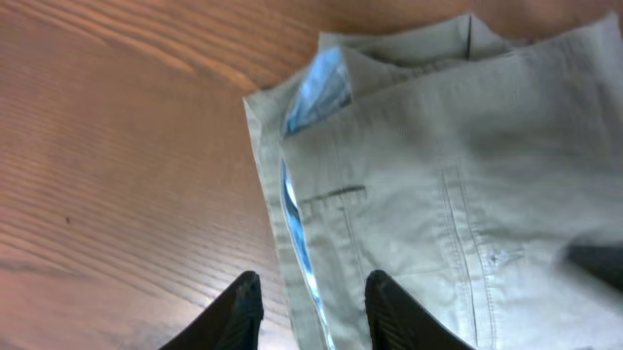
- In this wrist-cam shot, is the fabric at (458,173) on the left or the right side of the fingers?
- right
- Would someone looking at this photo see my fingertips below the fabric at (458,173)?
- yes
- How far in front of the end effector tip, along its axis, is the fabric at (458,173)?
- ~6.1 inches
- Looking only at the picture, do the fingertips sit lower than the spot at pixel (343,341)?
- no
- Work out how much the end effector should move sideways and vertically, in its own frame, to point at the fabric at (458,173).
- right by 4.5 inches / down by 1.5 inches
